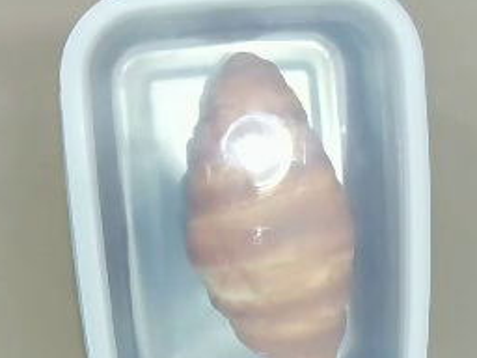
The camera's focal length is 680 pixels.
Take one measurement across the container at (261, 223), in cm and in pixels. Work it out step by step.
True size ≈ 13.7 cm
Edge pixels: (73, 238), (428, 210)
Size in the image = √((428 − 73)² + (238 − 210)²) = 356 px
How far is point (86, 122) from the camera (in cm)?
23.8
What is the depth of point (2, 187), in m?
0.30
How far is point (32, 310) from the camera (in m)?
0.32
